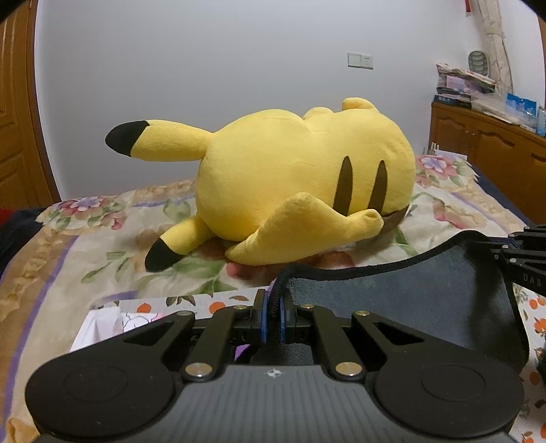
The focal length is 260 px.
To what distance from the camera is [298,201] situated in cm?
27.7

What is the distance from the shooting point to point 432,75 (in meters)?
1.256

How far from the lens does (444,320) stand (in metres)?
0.185

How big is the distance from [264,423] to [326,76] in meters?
1.553

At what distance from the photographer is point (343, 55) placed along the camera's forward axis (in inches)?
45.93

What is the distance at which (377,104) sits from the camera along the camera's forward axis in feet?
4.440

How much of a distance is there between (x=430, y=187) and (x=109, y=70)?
1615 mm

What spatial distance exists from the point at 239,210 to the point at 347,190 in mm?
169

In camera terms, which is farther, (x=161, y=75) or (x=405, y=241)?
(x=161, y=75)

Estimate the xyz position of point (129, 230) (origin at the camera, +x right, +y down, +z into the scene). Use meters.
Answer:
(-0.324, -0.012, 0.495)

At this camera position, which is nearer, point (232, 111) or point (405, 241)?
point (405, 241)

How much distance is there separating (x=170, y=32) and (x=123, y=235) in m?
1.196

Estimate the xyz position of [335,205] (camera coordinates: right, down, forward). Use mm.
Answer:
(93, -48, 388)

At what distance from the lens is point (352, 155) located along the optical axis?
369 millimetres

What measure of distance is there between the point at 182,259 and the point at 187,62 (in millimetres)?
1198

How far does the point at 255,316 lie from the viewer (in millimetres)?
105

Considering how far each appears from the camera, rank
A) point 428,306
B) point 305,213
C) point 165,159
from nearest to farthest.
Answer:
point 428,306
point 305,213
point 165,159

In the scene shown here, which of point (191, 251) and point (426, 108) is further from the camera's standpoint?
point (426, 108)

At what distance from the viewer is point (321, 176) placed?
14.36 inches

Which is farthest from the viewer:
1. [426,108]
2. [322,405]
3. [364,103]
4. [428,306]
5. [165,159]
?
[426,108]

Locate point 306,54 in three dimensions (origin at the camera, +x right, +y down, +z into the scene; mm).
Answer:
(169, -1017, 1141)

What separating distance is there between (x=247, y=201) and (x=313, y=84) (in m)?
1.250

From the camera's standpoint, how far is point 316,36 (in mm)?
1089
